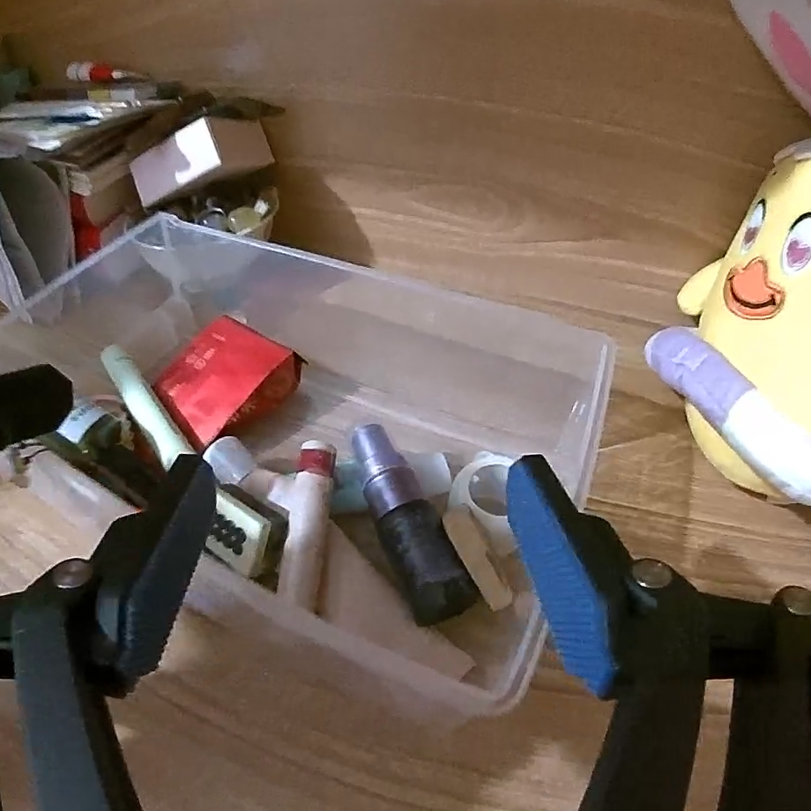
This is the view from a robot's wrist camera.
The width of the dark bottle at (433, 578) is 0.024 metres.
Ranking the yellow bunny-eared plush at (785, 296) and the red box at (232, 375) by depth, the farther comes out as the red box.
